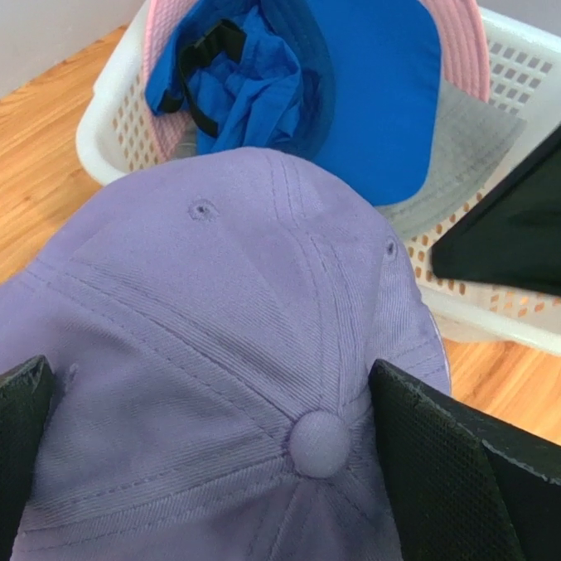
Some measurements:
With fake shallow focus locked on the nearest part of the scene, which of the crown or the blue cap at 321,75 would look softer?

The blue cap.

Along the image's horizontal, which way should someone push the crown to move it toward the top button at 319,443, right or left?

Right.

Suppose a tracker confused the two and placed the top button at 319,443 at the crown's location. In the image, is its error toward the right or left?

Left.

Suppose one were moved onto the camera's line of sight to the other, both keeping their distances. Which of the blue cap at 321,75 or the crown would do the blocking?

The crown.

